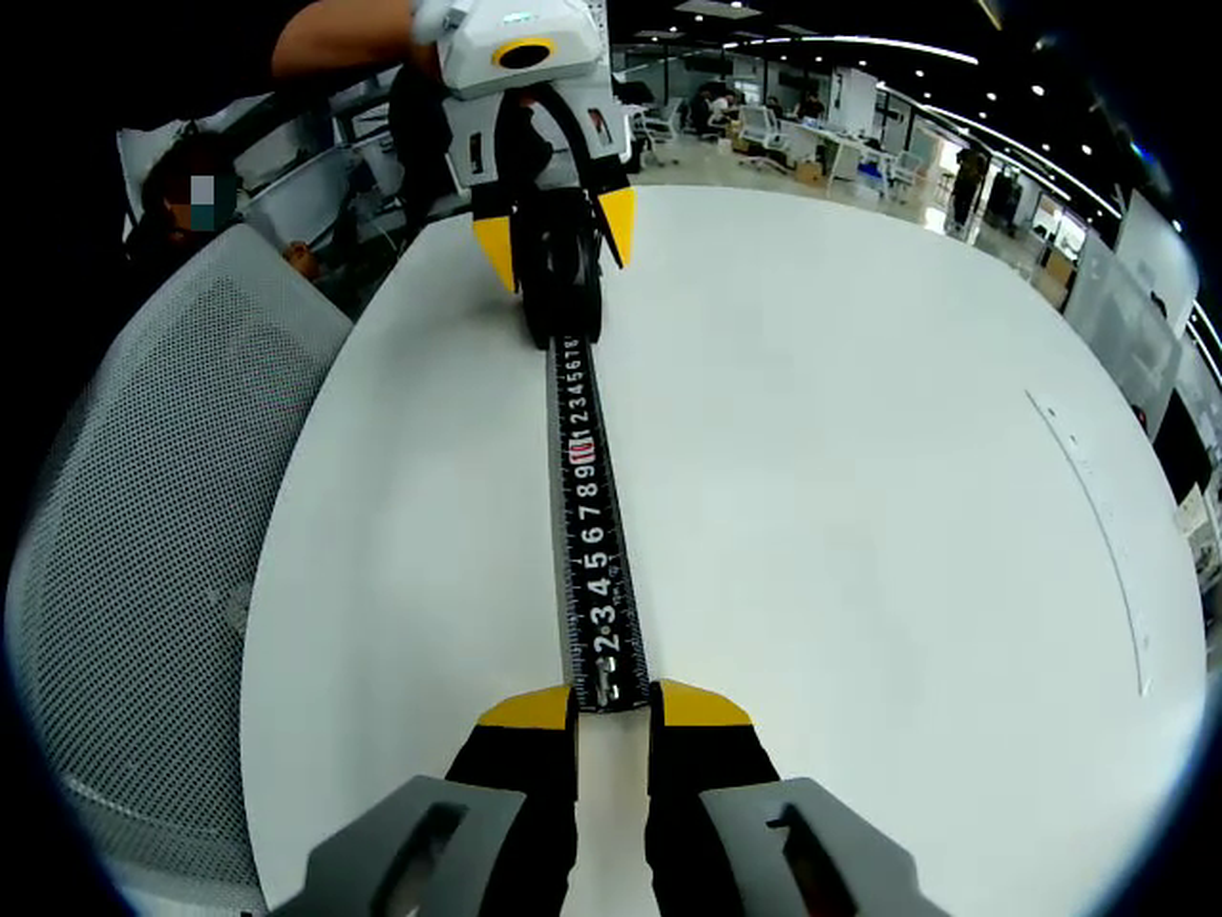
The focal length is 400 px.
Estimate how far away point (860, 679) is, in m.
0.12
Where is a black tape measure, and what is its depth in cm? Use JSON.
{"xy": [608, 667], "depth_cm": 11.7}
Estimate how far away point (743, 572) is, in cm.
14.6
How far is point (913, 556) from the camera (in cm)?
14.2
